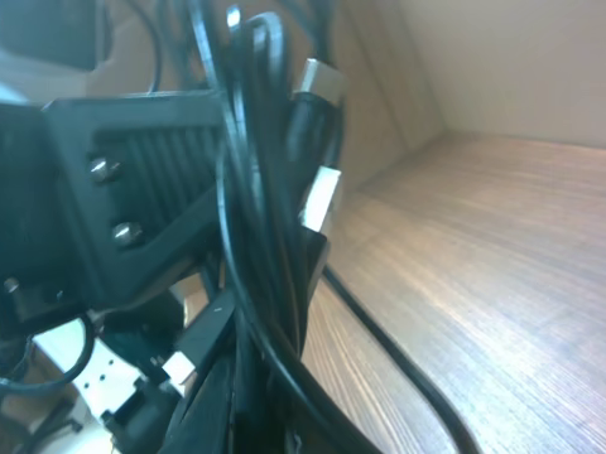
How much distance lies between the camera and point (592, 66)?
0.636m

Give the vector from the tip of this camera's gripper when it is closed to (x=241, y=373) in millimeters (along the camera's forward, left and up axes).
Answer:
(-11, 3, 4)

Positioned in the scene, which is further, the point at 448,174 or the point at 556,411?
the point at 448,174

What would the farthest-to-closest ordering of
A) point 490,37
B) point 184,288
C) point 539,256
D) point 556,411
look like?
point 184,288, point 490,37, point 539,256, point 556,411

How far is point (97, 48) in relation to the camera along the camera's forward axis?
0.488ft

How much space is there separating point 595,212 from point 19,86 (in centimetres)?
67.4

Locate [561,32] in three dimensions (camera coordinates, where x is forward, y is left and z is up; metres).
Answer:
(0.644, -0.381, 0.290)

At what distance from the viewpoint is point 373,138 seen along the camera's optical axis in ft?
3.388

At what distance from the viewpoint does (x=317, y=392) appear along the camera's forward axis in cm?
7.3

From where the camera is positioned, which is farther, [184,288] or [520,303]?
[184,288]

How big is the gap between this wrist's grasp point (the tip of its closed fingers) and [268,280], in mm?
22

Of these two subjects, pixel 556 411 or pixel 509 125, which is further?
pixel 509 125

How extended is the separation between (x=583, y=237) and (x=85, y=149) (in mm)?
621

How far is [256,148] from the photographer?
10.4 cm

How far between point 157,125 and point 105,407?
408 mm

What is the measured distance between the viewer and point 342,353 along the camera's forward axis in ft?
1.943

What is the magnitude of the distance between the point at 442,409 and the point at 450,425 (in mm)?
20

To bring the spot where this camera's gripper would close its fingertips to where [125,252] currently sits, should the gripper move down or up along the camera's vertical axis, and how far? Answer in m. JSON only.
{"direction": "up", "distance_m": 0.027}

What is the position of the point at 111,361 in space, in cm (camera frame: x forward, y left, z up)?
(43.6, 21.3, -15.0)

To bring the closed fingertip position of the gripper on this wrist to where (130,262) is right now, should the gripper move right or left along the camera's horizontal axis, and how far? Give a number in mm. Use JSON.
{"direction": "left", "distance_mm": 42}

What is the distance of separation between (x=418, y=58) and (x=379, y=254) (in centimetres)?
52.2

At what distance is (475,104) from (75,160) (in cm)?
94.6

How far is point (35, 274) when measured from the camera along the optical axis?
11.2cm

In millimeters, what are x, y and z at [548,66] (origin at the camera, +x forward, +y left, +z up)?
(701, -396, 261)

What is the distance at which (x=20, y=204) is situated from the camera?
11.0 centimetres

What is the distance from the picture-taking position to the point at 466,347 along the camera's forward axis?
505 mm

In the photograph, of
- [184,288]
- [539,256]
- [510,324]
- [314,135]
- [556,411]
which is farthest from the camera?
[184,288]
